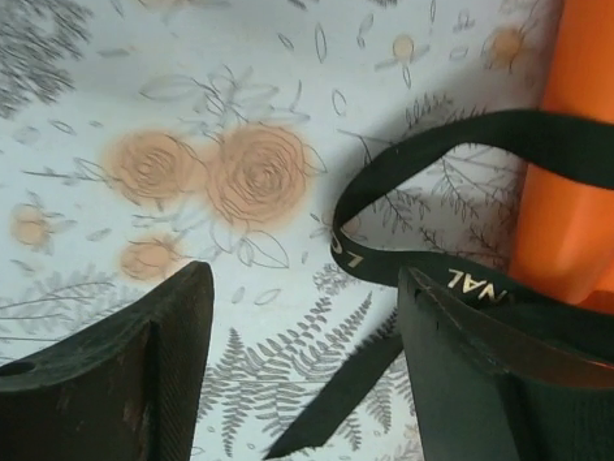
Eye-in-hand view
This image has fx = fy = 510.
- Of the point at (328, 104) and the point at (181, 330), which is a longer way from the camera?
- Probably the point at (328, 104).
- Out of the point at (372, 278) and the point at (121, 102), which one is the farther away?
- The point at (372, 278) is further.
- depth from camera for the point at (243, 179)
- Roughly 8.1 in.
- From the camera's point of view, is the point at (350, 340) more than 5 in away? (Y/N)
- Y
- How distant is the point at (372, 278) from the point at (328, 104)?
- That's roughly 3.0 in.
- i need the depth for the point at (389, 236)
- Close to 9.4 in.
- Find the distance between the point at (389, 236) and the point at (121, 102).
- approx 5.1 in
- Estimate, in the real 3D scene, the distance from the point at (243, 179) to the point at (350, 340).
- approx 4.0 in
